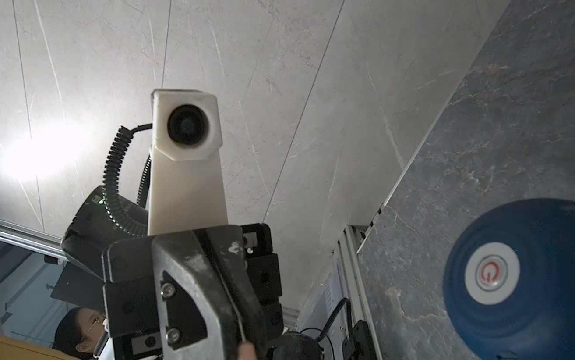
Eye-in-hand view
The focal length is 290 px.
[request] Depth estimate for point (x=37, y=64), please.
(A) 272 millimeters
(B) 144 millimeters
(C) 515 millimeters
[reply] (C)
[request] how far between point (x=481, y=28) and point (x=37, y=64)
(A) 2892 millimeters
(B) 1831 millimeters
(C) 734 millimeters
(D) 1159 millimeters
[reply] (C)
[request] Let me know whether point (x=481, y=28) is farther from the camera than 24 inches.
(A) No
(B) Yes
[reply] (A)
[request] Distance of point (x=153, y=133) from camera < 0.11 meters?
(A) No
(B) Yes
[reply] (A)
